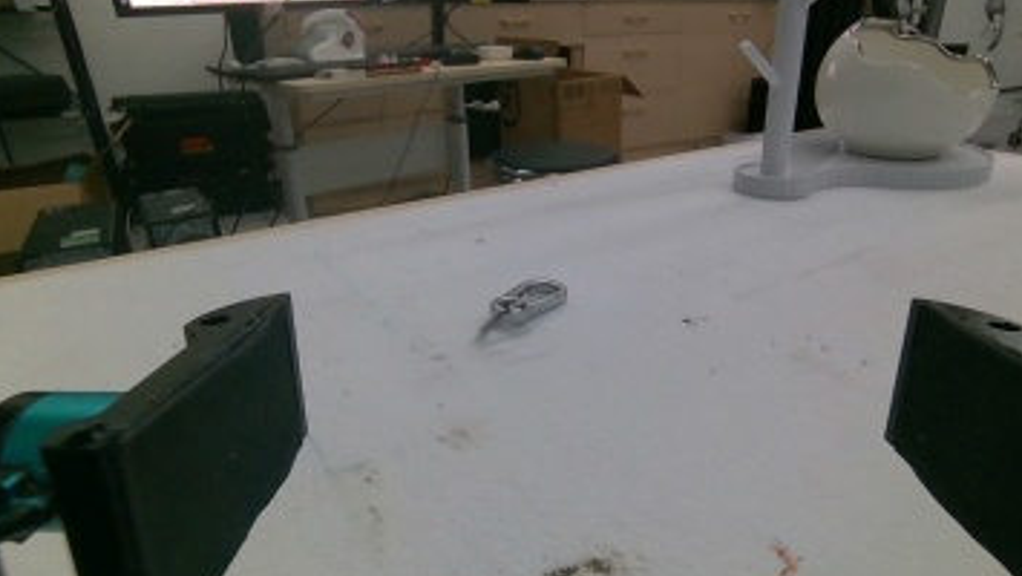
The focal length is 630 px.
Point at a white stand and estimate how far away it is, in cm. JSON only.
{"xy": [827, 165], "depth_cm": 49.8}
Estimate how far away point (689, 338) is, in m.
0.27
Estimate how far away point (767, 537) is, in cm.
16.7
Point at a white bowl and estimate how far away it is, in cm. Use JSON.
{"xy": [908, 93], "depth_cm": 47.4}
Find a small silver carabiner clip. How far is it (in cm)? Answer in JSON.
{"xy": [539, 295], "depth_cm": 30.5}
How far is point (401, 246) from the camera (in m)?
0.38
